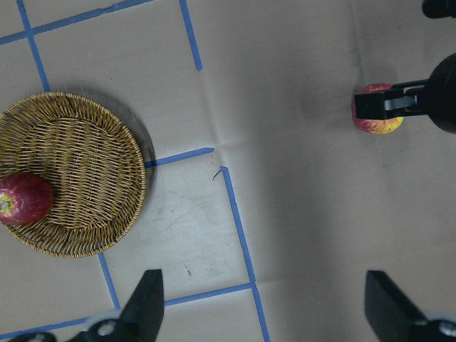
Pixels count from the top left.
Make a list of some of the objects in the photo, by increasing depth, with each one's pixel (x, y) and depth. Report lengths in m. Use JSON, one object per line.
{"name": "dark red apple", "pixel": [26, 197], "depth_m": 0.457}
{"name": "wicker basket", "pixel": [94, 164], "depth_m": 0.501}

